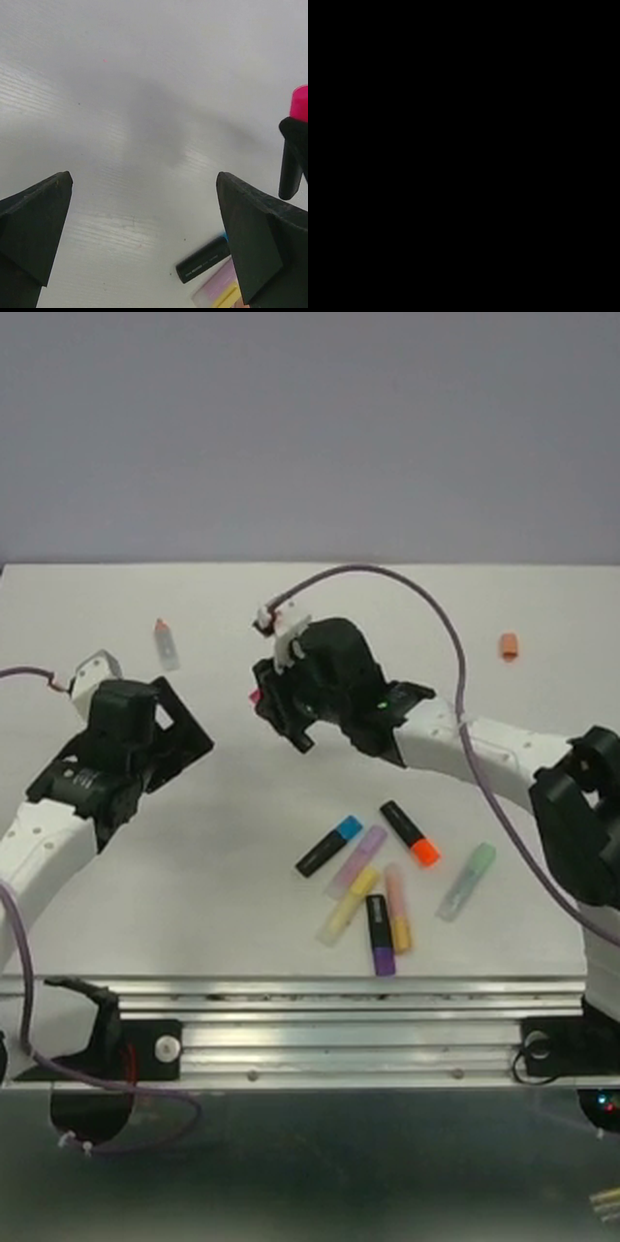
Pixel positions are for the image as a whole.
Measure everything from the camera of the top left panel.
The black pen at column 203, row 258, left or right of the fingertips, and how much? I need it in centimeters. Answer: right: 6.7
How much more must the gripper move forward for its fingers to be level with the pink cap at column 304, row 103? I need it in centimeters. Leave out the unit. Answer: 6.2
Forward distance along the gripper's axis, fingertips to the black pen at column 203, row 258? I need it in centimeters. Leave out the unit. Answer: 1.8
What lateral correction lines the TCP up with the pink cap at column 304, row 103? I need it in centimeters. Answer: right: 11.3
